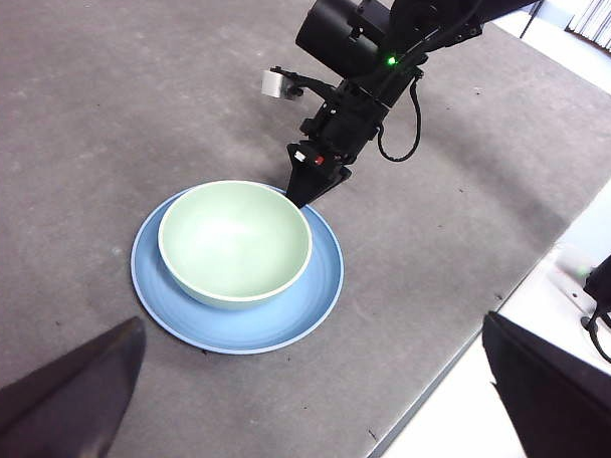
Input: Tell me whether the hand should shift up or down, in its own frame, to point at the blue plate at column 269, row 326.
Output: down
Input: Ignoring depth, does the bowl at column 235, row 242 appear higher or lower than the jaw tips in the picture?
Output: higher
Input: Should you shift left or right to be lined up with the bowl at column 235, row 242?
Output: left
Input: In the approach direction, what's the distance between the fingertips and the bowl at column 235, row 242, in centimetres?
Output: 32.8 centimetres
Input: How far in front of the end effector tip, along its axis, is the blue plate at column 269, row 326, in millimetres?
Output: 252 millimetres
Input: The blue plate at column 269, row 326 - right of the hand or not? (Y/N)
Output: N
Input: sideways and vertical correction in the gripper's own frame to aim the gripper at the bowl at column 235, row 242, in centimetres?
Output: 8.4 centimetres left and 11.8 centimetres down
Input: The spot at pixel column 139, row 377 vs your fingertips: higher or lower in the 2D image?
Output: lower
